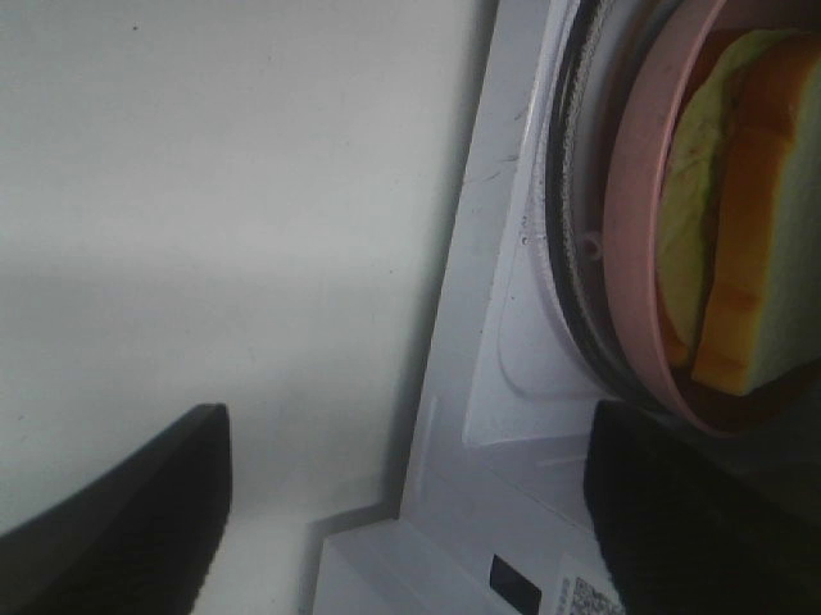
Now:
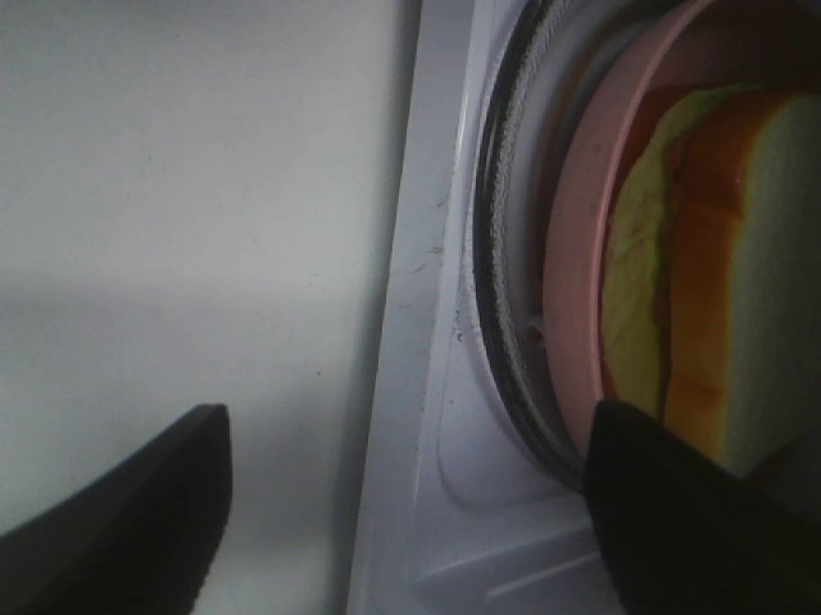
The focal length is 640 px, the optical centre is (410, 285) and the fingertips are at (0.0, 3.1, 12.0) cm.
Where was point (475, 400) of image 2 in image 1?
[533, 299]
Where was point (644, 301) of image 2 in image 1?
[694, 217]
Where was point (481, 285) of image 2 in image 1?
[550, 192]
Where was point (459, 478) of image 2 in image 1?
[514, 367]
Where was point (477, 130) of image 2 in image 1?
[558, 51]
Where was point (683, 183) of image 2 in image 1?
[739, 110]
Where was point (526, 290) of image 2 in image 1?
[586, 207]
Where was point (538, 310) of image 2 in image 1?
[595, 224]
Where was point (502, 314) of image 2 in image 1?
[565, 222]
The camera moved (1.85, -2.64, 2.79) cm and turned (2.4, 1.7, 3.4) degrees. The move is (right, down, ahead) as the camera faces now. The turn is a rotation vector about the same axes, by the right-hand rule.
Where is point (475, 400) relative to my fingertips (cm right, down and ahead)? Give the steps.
Match in image 1: (533, 299)
Lens distortion: small
With the camera's turn undone = (533, 299) rotated by (-2.4, -1.7, -3.4) degrees = (515, 319)
Disparity in y = 319 - 400 = -81 px
Pixels from centre = 319 - 285 = 34 px
Depth = (focal length × move down - pixels from centre × move ahead) / disparity = (640 × (-2.64) - 34 × 2.79) / (-81) = (-1689.6 - 94.86) / (-81) = -1784.46 / (-81) = 22.0 cm
Right of the camera = (x - centre x) × depth / focal length = (475 - 410) × 22.0 / 640 = 2.2 cm
Down from the camera = (y - centre y) × depth / focal length = (400 - 285) × 22.0 / 640 = 4.0 cm
Offset = (right, down, depth) - fingertips = (2.2, 4.0, 22.0) - (0.0, 3.1, 12.0) = (2.2, 0.9, 10.0) cm
If I closed now, would that point be between the fingertips? no
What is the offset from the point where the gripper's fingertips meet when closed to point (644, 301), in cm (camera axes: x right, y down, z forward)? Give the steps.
Match in image 1: (694, 217)
Lens distortion: small
With the camera's turn undone = (694, 217) rotated by (-2.4, -1.7, -3.4) degrees = (667, 229)
Disparity in y = 229 - 301 = -72 px
Pixels from centre = 229 - 285 = -56 px
Depth = (focal length × move down - pixels from centre × move ahead) / disparity = (640 × (-2.64) - (-56) × 2.79) / (-72) = (-1689.6 - (-156.24)) / (-72) = -1533.36 / (-72) = 21.3 cm
Right of the camera = (x - centre x) × depth / focal length = (644 - 410) × 21.3 / 640 = 7.8 cm
Down from the camera = (y - centre y) × depth / focal length = (301 - 285) × 21.3 / 640 = 0.5 cm
Offset = (right, down, depth) - fingertips = (7.8, 0.5, 21.3) - (0.0, 3.1, 12.0) = (7.8, -2.6, 9.3) cm
If I closed now, would that point be between the fingertips? no
